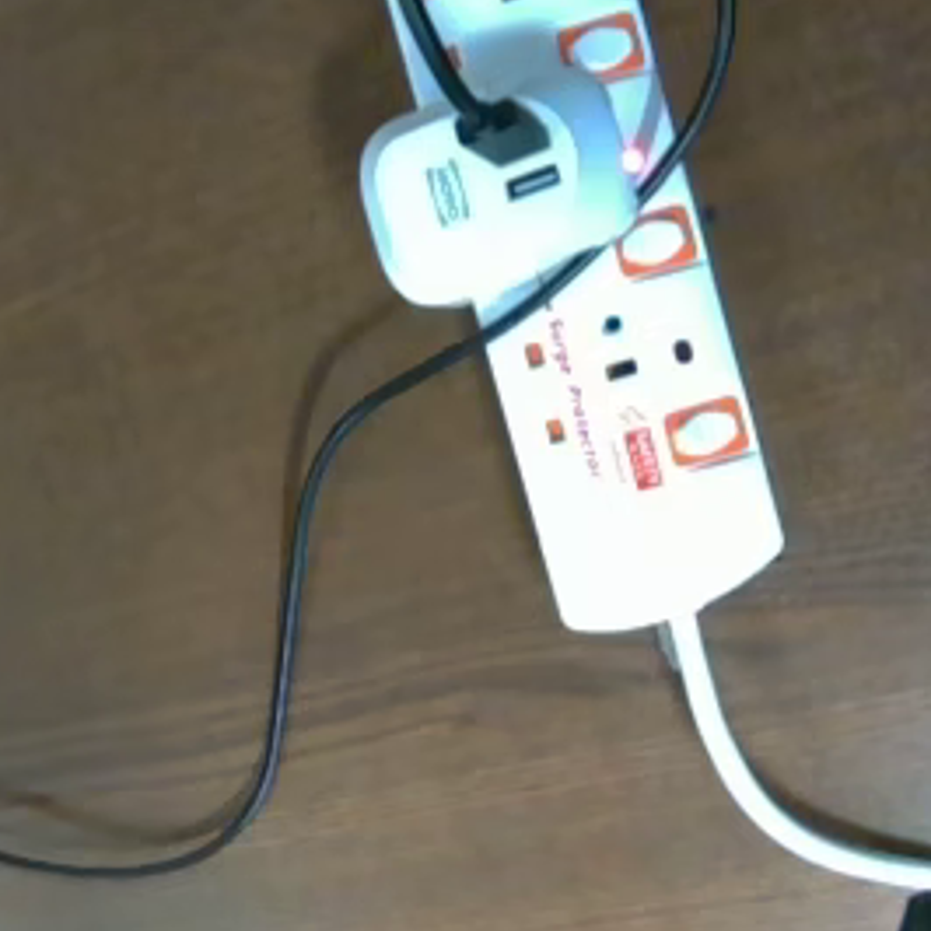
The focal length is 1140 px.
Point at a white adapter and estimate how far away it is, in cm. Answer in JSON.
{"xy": [484, 222], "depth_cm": 29.0}
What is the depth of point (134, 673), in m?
0.404
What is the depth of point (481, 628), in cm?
36.5
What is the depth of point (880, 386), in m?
0.321
